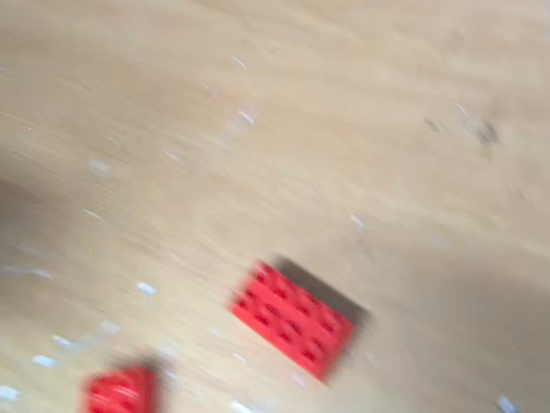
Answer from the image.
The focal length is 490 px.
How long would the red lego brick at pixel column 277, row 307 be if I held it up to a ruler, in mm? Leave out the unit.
61
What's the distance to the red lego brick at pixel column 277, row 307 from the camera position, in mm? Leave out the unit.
262
